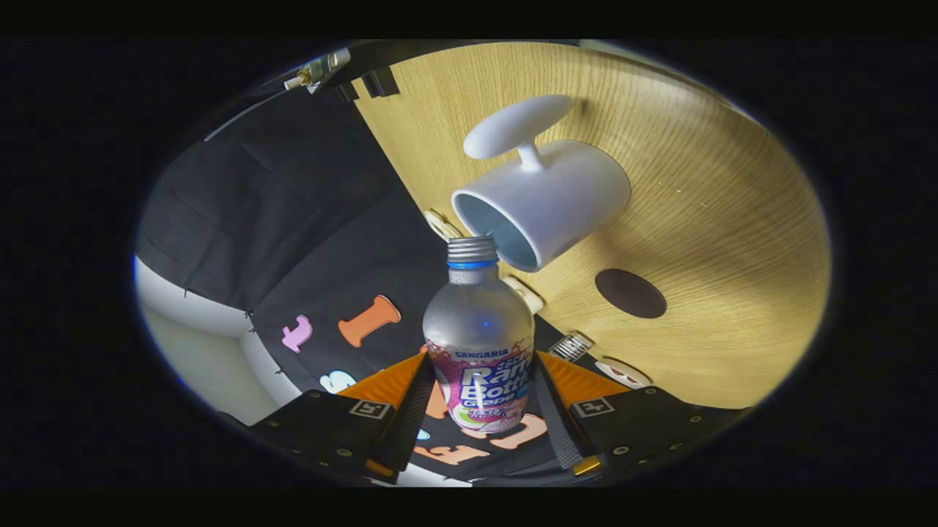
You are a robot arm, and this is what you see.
the bottle real width (centimetres) = 5.4
the dark brown round coaster depth (centimetres) = 19.7
